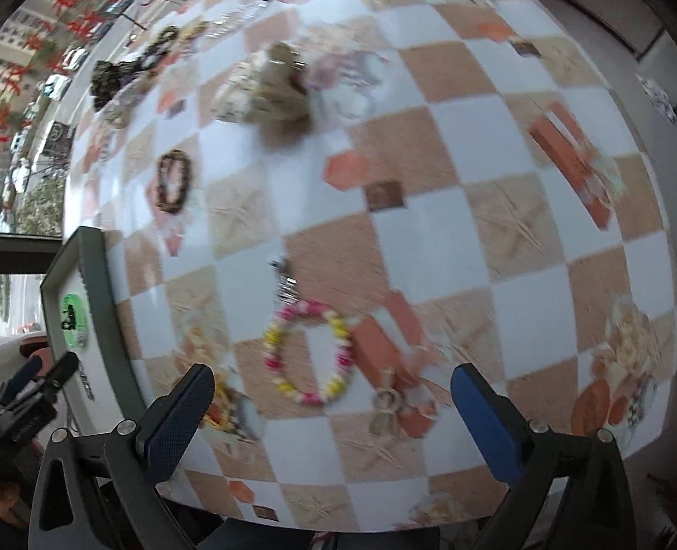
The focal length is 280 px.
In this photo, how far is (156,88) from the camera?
246 millimetres

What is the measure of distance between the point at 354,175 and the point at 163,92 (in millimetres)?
281

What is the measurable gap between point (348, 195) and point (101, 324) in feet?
0.931

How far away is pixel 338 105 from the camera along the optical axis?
0.616 ft

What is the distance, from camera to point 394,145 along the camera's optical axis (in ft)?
0.584

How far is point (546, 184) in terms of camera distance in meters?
0.150

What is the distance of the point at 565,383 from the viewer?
143 millimetres

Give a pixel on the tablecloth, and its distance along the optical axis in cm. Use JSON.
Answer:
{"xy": [430, 230], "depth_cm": 17.2}

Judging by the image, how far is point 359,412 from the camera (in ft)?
0.593

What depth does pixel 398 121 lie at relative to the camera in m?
0.177

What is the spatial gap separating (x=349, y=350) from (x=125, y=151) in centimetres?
34.9

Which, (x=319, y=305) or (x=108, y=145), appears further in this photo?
(x=108, y=145)

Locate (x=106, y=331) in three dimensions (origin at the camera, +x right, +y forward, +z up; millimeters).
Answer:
(-250, 224, -58)

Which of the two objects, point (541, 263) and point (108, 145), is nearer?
point (541, 263)

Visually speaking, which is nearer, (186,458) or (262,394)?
(262,394)

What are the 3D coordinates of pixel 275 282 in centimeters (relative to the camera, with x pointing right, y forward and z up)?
(-4.5, 19.7, -0.5)

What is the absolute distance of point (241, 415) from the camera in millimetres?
204

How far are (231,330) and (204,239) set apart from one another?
78mm
